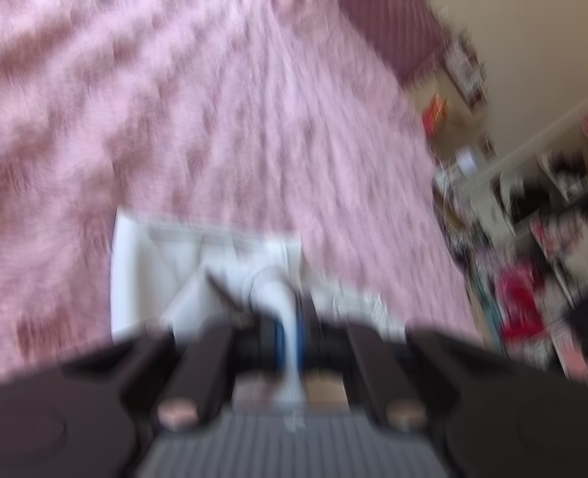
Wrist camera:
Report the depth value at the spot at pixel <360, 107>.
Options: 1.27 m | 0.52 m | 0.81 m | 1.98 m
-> 1.27 m
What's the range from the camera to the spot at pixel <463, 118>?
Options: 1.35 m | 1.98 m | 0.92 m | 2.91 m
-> 1.98 m
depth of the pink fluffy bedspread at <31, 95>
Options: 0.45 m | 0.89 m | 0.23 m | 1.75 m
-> 0.23 m
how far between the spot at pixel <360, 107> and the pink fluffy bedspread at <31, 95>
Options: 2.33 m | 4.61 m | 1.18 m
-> 1.18 m
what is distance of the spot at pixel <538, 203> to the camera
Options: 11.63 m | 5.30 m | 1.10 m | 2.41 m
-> 2.41 m
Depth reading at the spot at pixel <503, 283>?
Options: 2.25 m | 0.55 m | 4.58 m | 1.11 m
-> 2.25 m
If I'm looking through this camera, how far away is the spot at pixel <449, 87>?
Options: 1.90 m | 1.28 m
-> 1.90 m
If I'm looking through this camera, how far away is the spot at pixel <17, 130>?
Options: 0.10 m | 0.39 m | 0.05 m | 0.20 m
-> 0.20 m
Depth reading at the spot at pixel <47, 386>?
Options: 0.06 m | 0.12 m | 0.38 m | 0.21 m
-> 0.06 m
